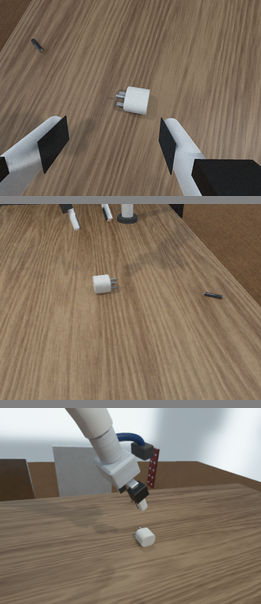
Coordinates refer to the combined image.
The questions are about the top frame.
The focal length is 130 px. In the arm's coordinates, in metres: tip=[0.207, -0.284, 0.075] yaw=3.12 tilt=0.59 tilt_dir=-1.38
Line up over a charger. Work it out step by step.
Charger: at (134, 100)
Spot straight below the gripper: (133, 132)
Gap right in the image ≈ 0.006 m
Gap up in the image ≈ 0.053 m
Image right, in the arm's axes = (cos(yaw), sin(yaw)) = (cos(3.12), sin(3.12)) = (-1.000, 0.022)
Image up, in the arm's axes = (-sin(yaw), cos(yaw)) = (-0.022, -1.000)
Move = gap right × image right + gap up × image up = 0.006 × (-1.000, 0.022) + 0.053 × (-0.022, -1.000) = (-0.007, -0.053) m
Goal = tip + move = (0.207, -0.284) + (-0.007, -0.053) = (0.200, -0.337) m
Distance to move = √((-0.007)² + (-0.053)²) = 0.053 m
Already lined up (within 0.02 m)? 0.053 ≥ 0.02, so no
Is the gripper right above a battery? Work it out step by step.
Battery: at (37, 45)
Spot straight below the gripper: (133, 132)
Gap right in the image ≈ -0.234 m
Gap up in the image ≈ 0.201 m
Image right, in the arm's axes = (cos(yaw), sin(yaw)) = (cos(3.12), sin(3.12)) = (-1.000, 0.022)
Image up, in the arm's axes = (-sin(yaw), cos(yaw)) = (-0.022, -1.000)
Move = gap right × image right + gap up × image up = -0.234 × (-1.000, 0.022) + 0.201 × (-0.022, -1.000) = (0.230, -0.206) m
Goal = tip + move = (0.207, -0.284) + (0.230, -0.206) = (0.437, -0.490) m
Distance to move = √(0.230² + (-0.206)²) = 0.309 m
Lined up (within 0.02 m)? 0.309 ≥ 0.02, so no
